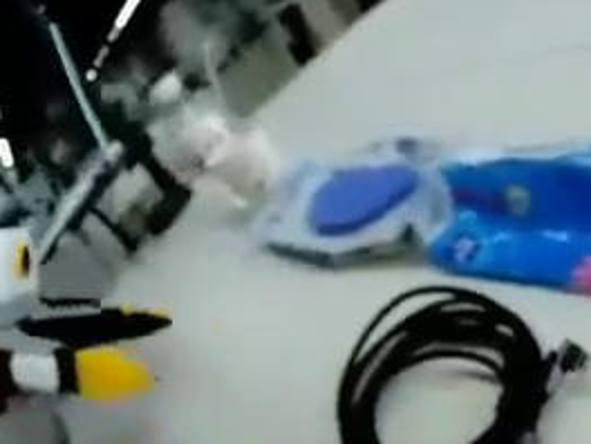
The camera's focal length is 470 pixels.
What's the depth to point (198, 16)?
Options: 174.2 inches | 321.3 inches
174.2 inches
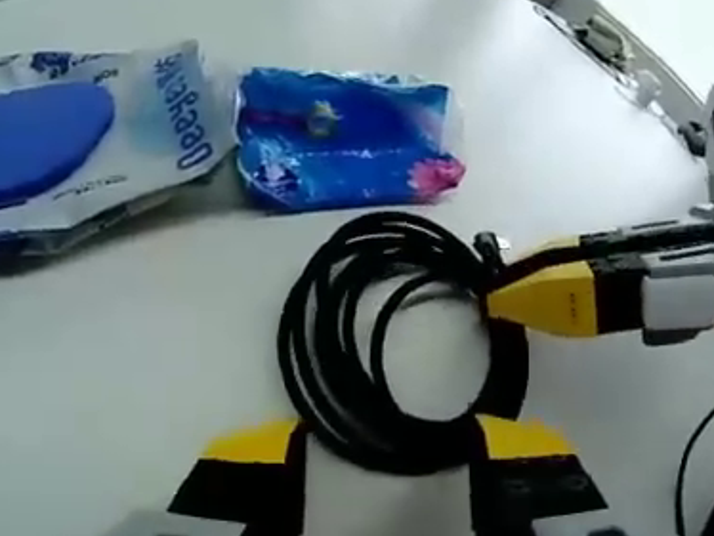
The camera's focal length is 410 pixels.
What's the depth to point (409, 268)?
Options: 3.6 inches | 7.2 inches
7.2 inches
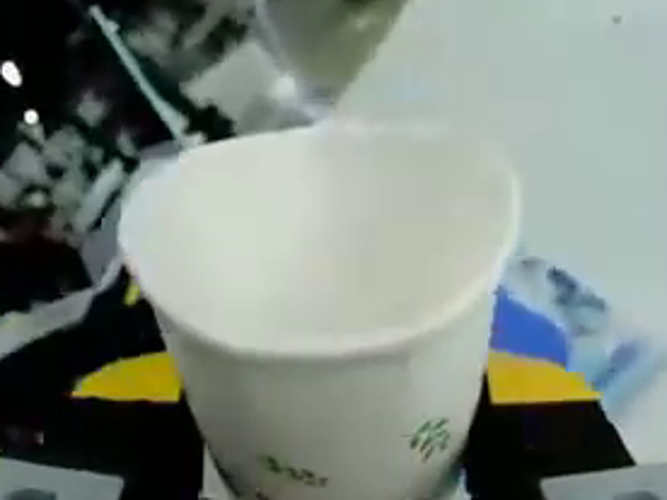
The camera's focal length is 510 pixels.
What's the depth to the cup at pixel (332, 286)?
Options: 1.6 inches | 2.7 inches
2.7 inches
